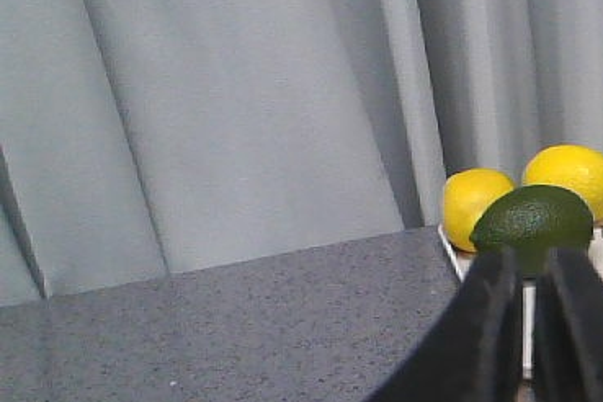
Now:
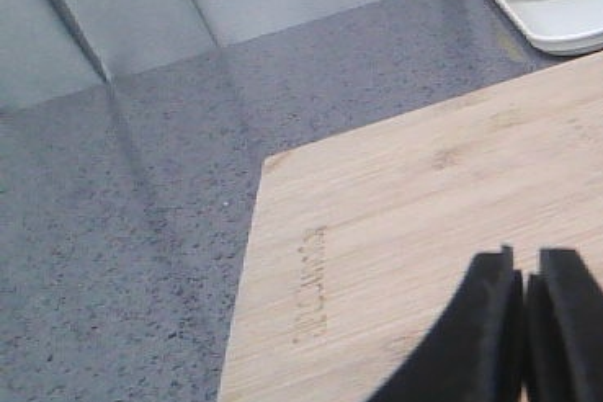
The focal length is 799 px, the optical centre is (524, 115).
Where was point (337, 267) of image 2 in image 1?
out of view
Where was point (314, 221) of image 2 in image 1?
out of view
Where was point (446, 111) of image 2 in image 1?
out of view
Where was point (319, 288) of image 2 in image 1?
out of view
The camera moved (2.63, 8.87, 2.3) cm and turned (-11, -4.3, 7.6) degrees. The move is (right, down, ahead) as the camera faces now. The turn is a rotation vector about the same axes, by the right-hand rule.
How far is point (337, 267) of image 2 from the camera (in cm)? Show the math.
In image 1: out of view, so can't triangulate
Depth ≈ 26.9 cm
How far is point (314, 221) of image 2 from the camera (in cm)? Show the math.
In image 1: out of view, so can't triangulate
Depth ≈ 30.3 cm
